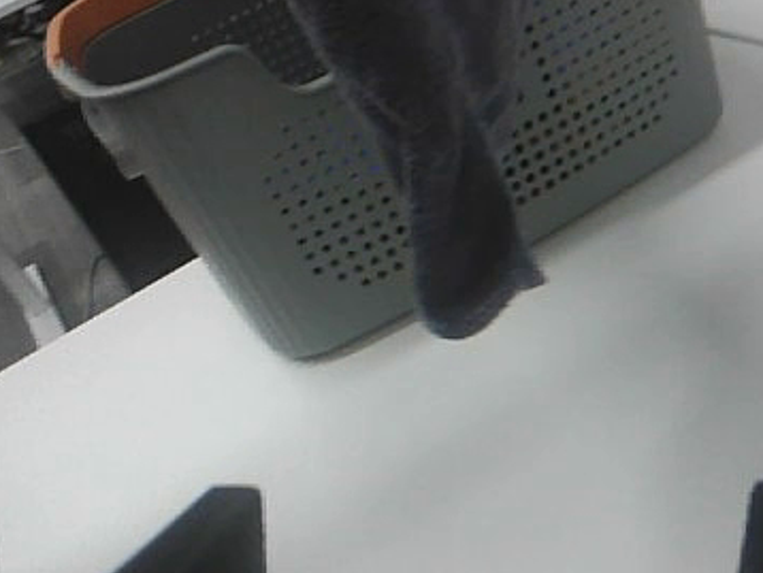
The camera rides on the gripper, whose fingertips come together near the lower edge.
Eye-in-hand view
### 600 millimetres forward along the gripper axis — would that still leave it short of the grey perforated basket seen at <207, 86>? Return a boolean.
False

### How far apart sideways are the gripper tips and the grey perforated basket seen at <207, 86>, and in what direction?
0.13 metres left.

